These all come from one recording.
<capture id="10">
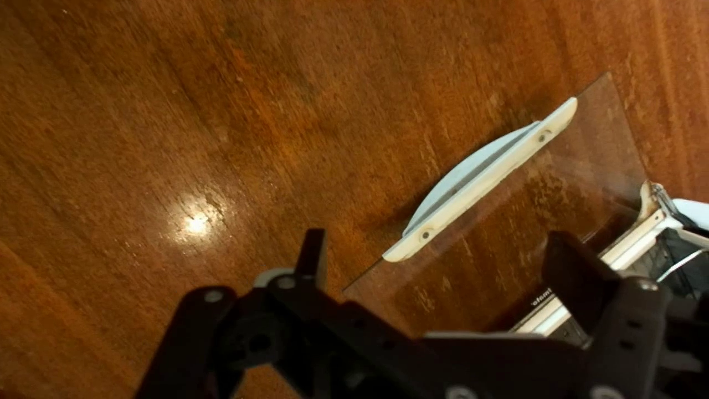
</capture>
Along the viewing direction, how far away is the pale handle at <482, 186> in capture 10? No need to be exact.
32 cm
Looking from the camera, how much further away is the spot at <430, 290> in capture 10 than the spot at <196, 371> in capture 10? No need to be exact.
30 cm
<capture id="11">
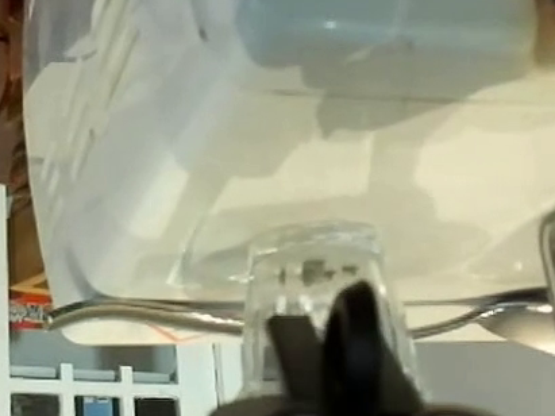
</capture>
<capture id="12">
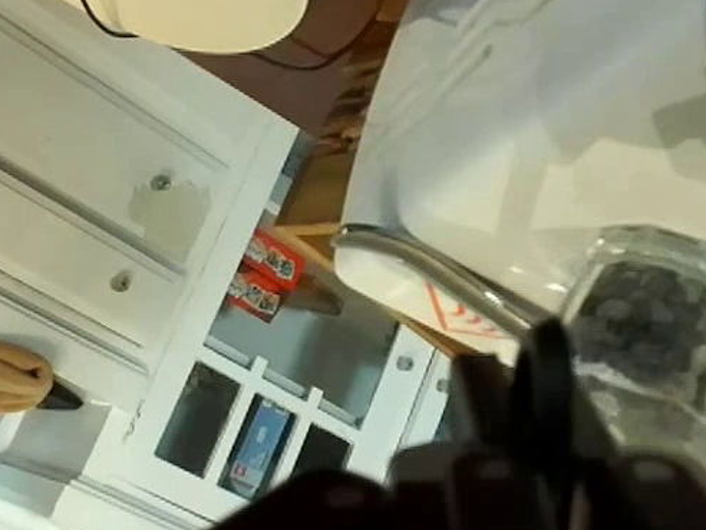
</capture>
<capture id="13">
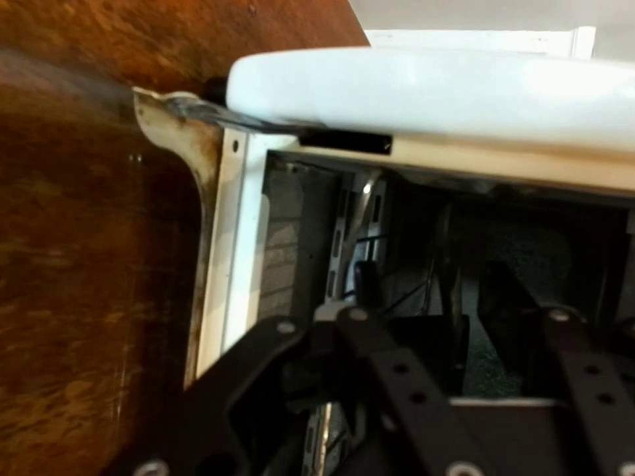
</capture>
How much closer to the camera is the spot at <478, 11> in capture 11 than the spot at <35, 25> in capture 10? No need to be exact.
7 cm
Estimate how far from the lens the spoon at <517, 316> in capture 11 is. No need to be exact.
34 cm
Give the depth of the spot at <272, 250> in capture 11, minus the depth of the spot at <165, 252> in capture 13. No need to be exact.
7 cm
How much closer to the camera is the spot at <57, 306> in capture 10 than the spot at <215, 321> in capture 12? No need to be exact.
156 cm
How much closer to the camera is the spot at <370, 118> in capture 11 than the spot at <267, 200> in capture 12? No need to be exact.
165 cm
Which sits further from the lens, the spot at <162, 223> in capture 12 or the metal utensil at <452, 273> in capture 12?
The spot at <162, 223> in capture 12
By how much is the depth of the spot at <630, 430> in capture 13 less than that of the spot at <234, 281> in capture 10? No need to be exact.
26 cm
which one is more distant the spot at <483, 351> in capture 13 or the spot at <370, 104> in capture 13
The spot at <483, 351> in capture 13
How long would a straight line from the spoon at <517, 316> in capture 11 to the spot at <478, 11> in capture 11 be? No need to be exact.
18 cm
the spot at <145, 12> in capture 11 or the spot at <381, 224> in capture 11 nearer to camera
The spot at <145, 12> in capture 11
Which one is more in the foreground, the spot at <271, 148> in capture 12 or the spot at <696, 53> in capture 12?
The spot at <696, 53> in capture 12
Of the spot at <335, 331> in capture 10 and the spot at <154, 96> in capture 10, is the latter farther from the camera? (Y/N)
Y
